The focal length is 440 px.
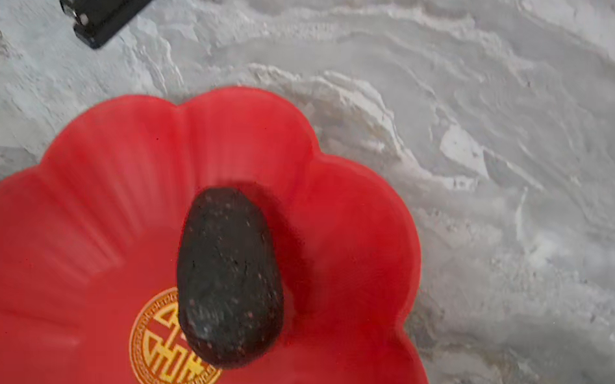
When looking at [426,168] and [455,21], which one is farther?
[455,21]

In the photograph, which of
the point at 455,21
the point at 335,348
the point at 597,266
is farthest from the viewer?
the point at 455,21

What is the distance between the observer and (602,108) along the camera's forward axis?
287mm

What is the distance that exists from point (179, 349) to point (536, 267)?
0.194 m

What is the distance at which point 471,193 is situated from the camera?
0.873 ft

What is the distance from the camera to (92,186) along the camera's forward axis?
24.9 cm

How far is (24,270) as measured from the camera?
0.230 metres

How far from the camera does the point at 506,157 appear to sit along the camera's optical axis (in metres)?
0.276

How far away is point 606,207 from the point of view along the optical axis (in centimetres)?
25.7

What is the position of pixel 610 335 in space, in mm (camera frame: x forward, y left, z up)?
(226, -143, -66)

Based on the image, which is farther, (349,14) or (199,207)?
(349,14)

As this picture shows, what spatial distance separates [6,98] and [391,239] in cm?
32.0

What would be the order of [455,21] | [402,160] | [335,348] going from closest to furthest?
[335,348] < [402,160] < [455,21]

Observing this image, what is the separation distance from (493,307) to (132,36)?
1.028 feet

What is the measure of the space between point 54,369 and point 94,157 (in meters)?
0.118

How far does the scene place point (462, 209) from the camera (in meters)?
0.262

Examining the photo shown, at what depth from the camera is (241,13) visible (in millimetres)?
351

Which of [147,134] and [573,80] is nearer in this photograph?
[147,134]

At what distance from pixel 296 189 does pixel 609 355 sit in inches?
6.58

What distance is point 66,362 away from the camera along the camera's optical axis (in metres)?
0.226

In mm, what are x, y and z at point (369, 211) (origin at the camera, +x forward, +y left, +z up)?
(213, -27, -10)

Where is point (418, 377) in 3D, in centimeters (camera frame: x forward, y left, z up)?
(17.0, -4.2, -6.8)

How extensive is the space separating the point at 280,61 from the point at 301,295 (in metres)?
0.165
